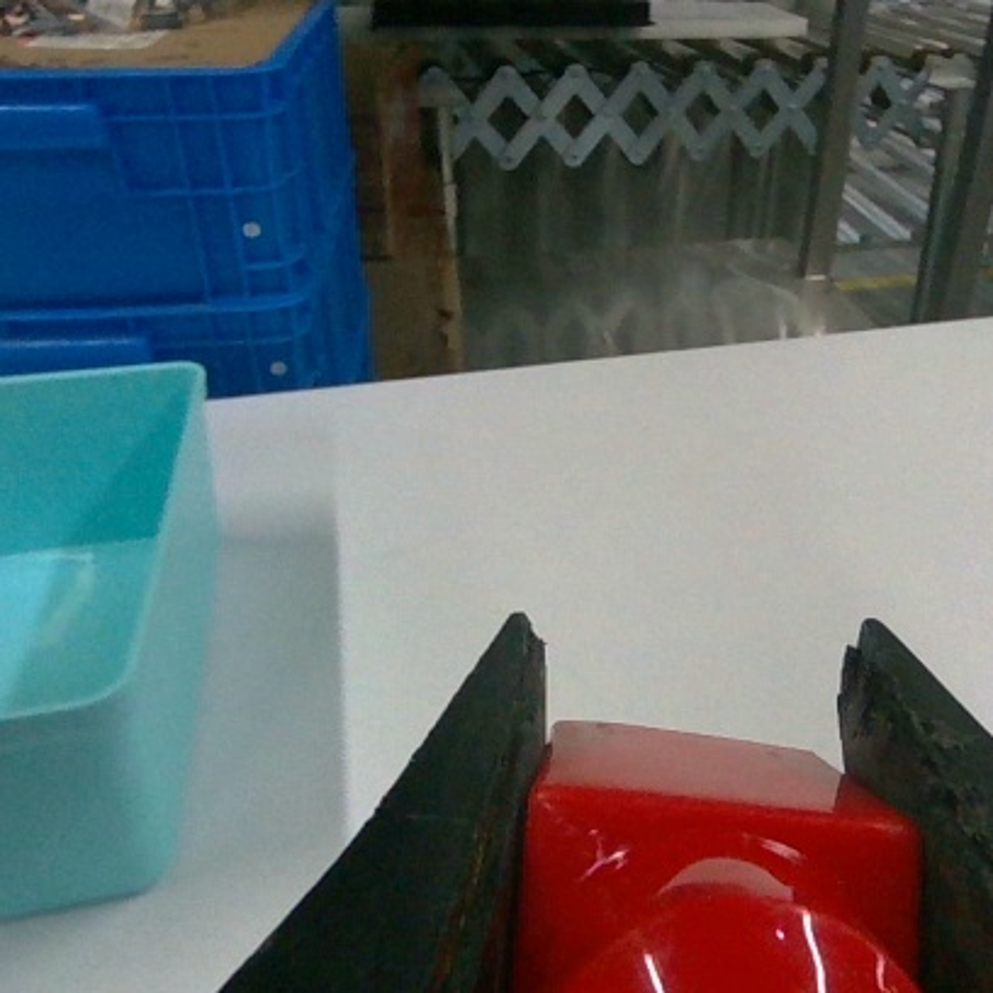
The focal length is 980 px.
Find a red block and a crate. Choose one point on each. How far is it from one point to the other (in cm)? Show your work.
Red block: pixel (726, 860), depth ≈ 7.5 cm
Crate: pixel (52, 505), depth ≈ 50.0 cm
Gap in the image plane ≈ 28.8 cm
Depth gap = 50.0 - 7.5 = 42.5 cm
Distance = √(gap in the image plane² + depth gap²) = √(28.8² + 42.5²) = 51.3 cm
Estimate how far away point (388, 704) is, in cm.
43.0
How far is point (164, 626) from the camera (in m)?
0.36
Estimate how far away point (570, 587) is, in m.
0.51
